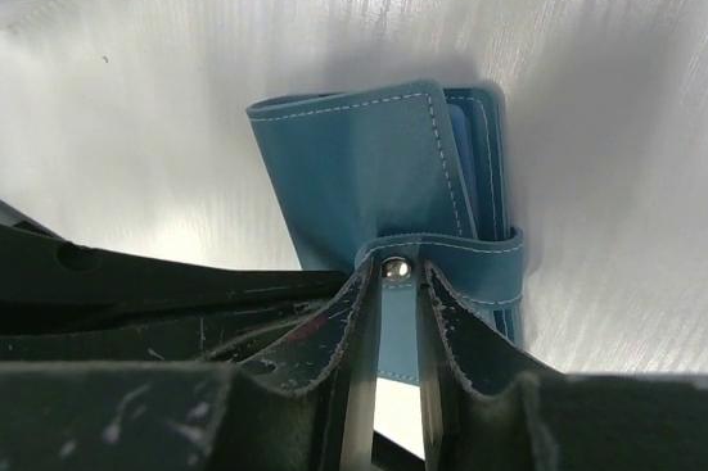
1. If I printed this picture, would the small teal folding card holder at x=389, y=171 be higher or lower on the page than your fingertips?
Higher.
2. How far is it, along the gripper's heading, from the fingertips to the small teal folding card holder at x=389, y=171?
Approximately 0.7 inches.
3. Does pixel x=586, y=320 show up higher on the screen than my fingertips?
No.
